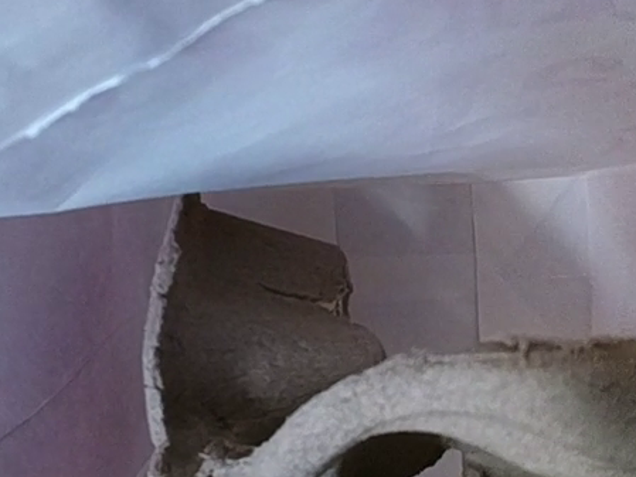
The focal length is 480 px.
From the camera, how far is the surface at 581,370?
6.1cm
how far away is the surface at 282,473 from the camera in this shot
6.7cm
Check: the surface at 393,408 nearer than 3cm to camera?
No
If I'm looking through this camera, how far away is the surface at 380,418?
6.5cm
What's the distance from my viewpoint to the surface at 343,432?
6.5cm
